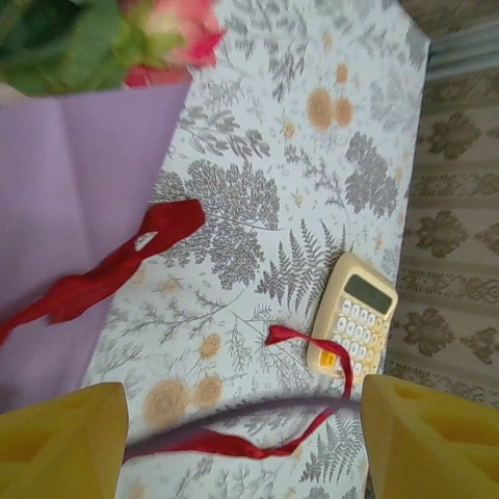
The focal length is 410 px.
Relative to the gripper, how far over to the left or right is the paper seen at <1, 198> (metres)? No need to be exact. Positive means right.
-0.11
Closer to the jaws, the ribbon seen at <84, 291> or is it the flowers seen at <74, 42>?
ribbon
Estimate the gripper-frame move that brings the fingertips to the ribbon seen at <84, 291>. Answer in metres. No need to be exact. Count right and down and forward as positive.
(-0.08, 0.05, 0.12)
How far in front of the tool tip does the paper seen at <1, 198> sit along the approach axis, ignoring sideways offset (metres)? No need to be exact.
0.11
